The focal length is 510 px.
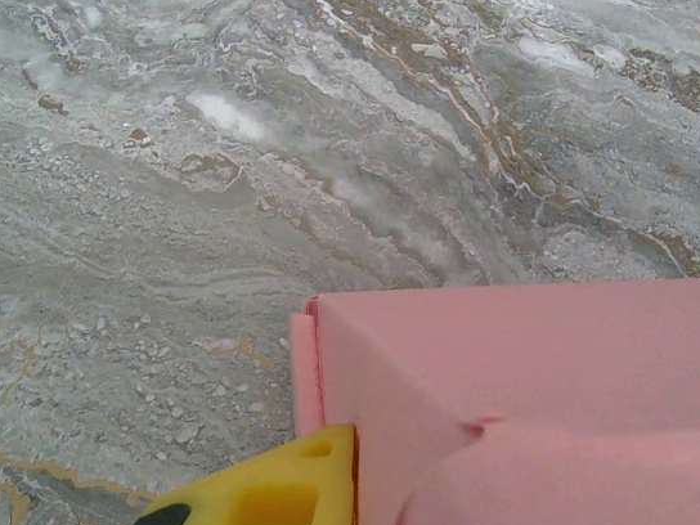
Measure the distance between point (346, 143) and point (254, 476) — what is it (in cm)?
15.4

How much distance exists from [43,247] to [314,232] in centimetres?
9.2

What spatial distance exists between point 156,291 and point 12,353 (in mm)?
46

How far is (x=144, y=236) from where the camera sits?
0.176 metres

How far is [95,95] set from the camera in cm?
19.2

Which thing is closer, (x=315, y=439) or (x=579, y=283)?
(x=315, y=439)

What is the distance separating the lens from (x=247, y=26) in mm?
216

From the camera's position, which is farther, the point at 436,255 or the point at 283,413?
the point at 436,255

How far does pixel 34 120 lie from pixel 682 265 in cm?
26.3

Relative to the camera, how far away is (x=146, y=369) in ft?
0.527

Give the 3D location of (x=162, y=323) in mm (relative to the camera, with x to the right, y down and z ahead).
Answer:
(-62, 20, 167)

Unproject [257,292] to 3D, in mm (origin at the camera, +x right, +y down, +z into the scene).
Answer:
(-32, 11, 176)

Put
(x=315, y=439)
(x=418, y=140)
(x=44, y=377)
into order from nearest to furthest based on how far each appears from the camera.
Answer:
(x=315, y=439) < (x=44, y=377) < (x=418, y=140)

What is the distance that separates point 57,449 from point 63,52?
14.9 cm

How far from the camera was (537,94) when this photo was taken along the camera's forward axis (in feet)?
0.754

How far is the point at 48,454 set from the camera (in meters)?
0.148

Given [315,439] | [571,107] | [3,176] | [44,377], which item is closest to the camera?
[315,439]

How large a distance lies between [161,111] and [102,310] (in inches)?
3.16

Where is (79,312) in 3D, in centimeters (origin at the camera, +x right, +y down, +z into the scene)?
(-8.8, 1.6, 16.4)

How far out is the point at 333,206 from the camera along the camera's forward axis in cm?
19.2

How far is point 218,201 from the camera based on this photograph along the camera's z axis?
18.5 centimetres

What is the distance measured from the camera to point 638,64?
248mm

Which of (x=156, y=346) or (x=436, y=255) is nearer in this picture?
(x=156, y=346)
